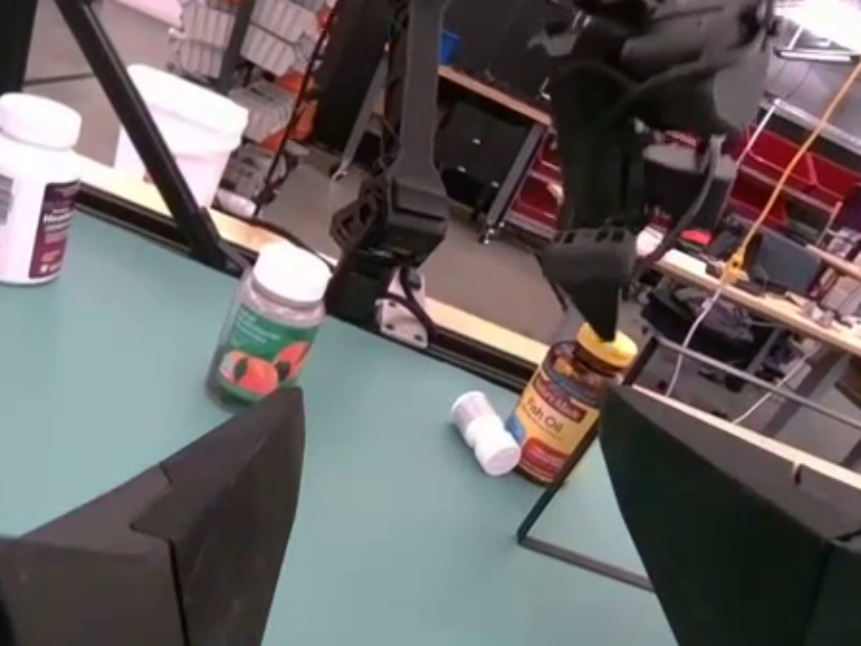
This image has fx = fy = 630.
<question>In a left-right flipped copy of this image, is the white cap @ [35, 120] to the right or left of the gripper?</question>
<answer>Right.</answer>
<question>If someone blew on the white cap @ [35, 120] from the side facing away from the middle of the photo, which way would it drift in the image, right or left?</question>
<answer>Right.</answer>
